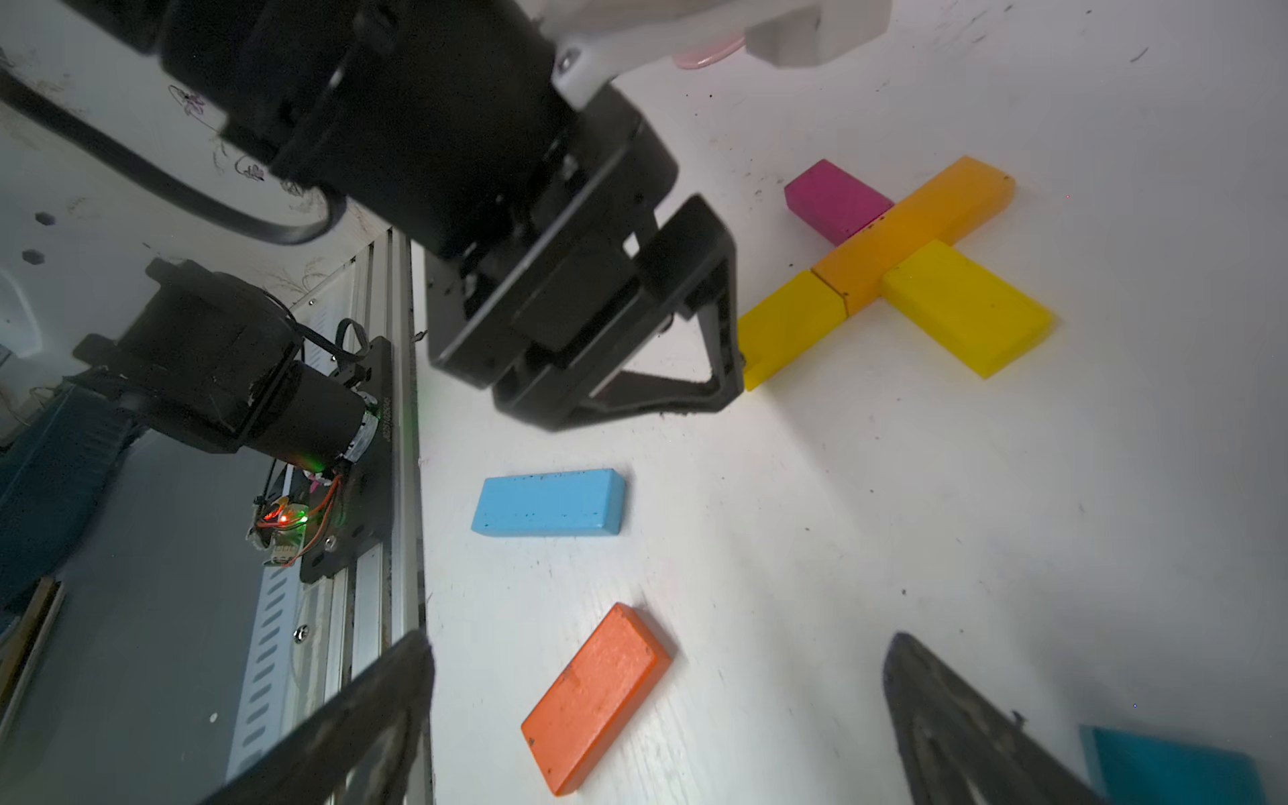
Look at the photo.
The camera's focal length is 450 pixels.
How far off is the light blue block seen at column 551, row 503 from the orange block seen at column 600, row 696? I need it in cm. Answer in JSON.
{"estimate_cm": 8.7}
5 centimetres: is the orange block seen at column 600, row 696 wider than that? Answer in JSON.
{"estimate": false}
What's the range from the camera to the orange block seen at column 600, row 696? I need it in cm. Answer in JSON.
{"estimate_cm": 17.8}
